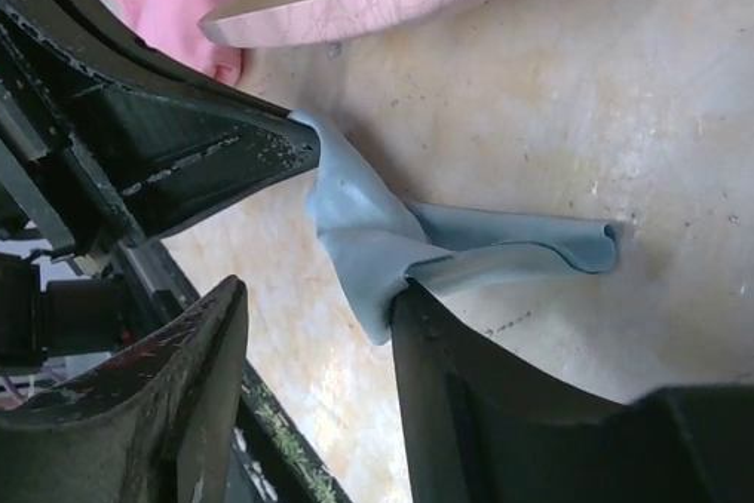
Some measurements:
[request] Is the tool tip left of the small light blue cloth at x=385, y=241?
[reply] yep
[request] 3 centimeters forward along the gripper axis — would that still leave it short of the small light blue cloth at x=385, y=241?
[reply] nope
